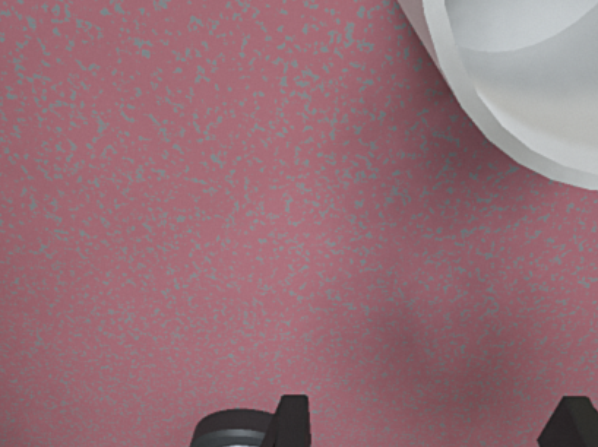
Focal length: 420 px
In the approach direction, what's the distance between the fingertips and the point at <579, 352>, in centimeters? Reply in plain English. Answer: Ignoring sideways offset, the point at <579, 352> is ahead of the fingertips along the approach axis by 12 cm.
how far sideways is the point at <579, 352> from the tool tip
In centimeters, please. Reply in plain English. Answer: The lateral shift required before the jaws line up with the point at <579, 352> is 13 cm right.
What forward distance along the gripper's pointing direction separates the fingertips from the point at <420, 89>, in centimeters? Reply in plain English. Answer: For the fingertips to be even with the point at <420, 89>, the arm must advance 12 cm.
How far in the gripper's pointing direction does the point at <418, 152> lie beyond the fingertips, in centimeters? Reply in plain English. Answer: The fingertips would draw level with the point at <418, 152> after a forward move of 12 cm.
